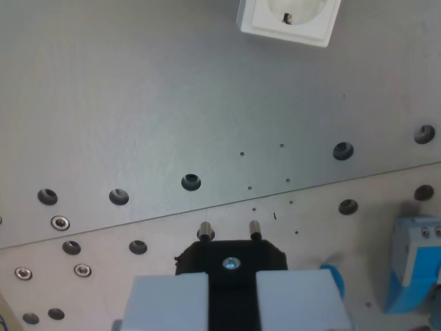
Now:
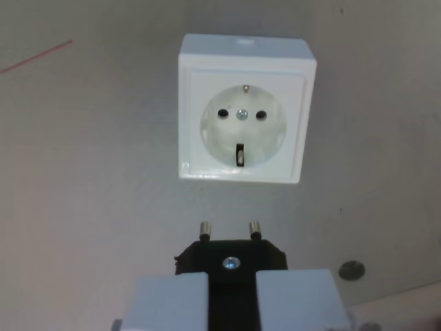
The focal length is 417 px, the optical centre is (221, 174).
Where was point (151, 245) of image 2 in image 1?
[193, 109]
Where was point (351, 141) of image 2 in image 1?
[362, 37]
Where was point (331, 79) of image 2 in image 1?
out of view
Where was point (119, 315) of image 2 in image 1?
[154, 171]
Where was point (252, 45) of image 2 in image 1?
out of view
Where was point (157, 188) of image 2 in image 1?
[207, 58]
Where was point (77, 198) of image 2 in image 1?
[142, 58]
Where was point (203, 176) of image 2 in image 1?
[260, 29]
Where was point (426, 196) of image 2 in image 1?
[409, 92]
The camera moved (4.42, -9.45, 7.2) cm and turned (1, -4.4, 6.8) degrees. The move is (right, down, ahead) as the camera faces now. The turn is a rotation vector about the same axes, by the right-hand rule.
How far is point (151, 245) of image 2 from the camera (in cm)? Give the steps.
Match in image 1: (193, 109)
Lens distortion: small
Corrected for the turn = (193, 109) rotated by (-1, 4.4, -6.8) degrees = (218, 118)
Disparity in y = 118 - 245 = -127 px
Pixels from centre = 118 - 174 = -56 px
Depth = (focal length * move down - pixels from centre * move ahead) / disparity = (417 * (-9.45) - (-56) * 7.2) / (-127) = (-3940.65 - (-403.2)) / (-127) = -3537.45 / (-127) = 27.9 cm
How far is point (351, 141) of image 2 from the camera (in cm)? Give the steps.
Match in image 1: (362, 37)
Lens distortion: small
Corrected for the turn = (362, 37) rotated by (-1, 4.4, -6.8) degrees = (380, 23)
Disparity in y = 23 - 141 = -118 px
Pixels from centre = 23 - 174 = -151 px
Depth = (focal length * move down - pixels from centre * move ahead) / disparity = (417 * (-9.45) - (-151) * 7.2) / (-118) = (-3940.65 - (-1087.2)) / (-118) = -2853.45 / (-118) = 24.2 cm
